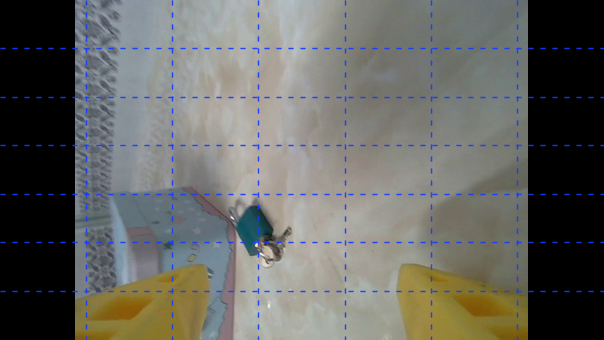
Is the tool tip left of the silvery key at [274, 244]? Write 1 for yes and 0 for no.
0

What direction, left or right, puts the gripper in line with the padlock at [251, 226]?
left

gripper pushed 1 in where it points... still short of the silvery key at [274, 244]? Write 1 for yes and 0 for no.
1

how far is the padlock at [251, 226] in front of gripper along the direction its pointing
roughly 3 in

